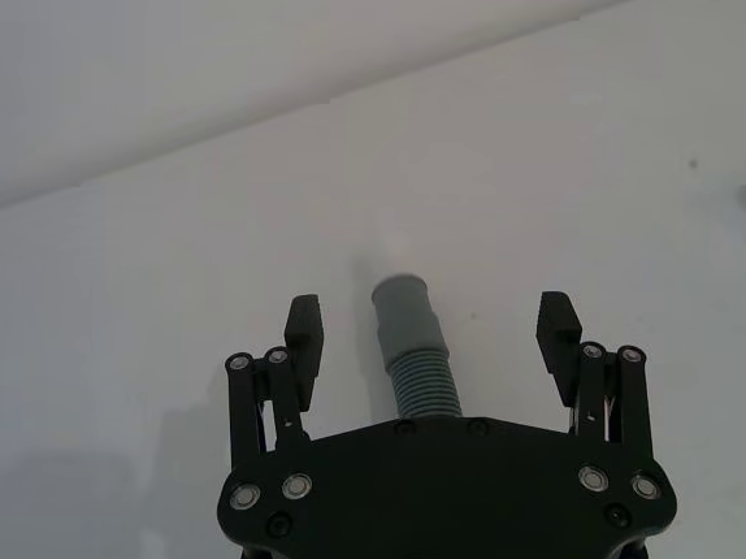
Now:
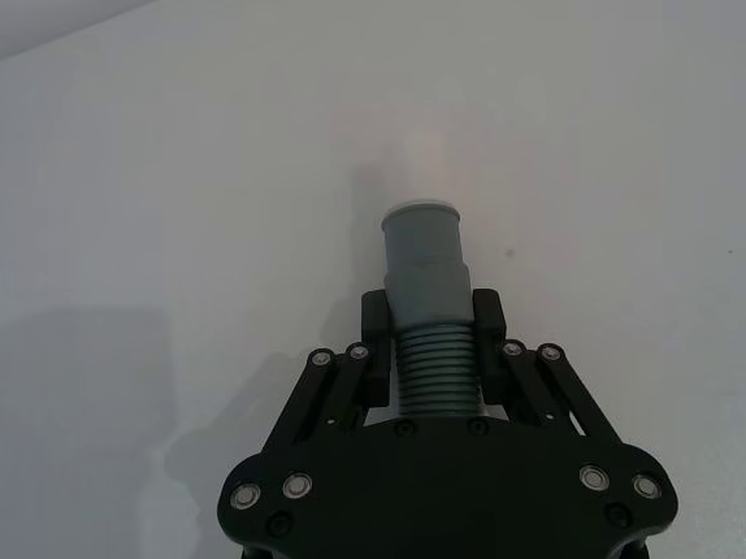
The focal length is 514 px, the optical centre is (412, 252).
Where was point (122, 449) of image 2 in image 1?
[165, 470]
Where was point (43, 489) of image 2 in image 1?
[103, 497]
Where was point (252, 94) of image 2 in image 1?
[285, 214]
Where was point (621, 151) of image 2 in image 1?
[558, 260]
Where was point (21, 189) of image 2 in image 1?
[110, 277]
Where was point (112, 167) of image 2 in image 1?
[178, 263]
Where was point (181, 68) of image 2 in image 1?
[234, 195]
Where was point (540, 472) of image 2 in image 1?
on the gripper
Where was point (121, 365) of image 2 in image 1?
[171, 407]
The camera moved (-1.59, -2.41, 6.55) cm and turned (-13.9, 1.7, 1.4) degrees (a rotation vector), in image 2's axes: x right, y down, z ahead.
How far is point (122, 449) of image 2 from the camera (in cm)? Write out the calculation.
Match in image 1: (165, 470)
Lens distortion: small
With the camera's turn undone = (165, 470) rotated by (13.9, -1.7, -1.4) degrees = (168, 342)
Parallax in y = 342 - 449 = -107 px
Pixels from centre = 342 - 252 = 90 px
Depth = (focal length * move down - pixels from centre * move ahead) / parallax = (514 * (-2.41) - 90 * 6.55) / (-107) = (-1238.74 - 589.5) / (-107) = -1828.24 / (-107) = 17.1 cm
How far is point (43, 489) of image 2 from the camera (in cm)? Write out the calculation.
Match in image 1: (103, 497)
Lens distortion: small
With the camera's turn undone = (103, 497) rotated by (13.9, -1.7, -1.4) degrees = (112, 367)
Parallax in y = 367 - 489 = -122 px
Pixels from centre = 367 - 252 = 115 px
Depth = (focal length * move down - pixels from centre * move ahead) / parallax = (514 * (-2.41) - 115 * 6.55) / (-122) = (-1238.74 - 753.25) / (-122) = -1991.99 / (-122) = 16.3 cm
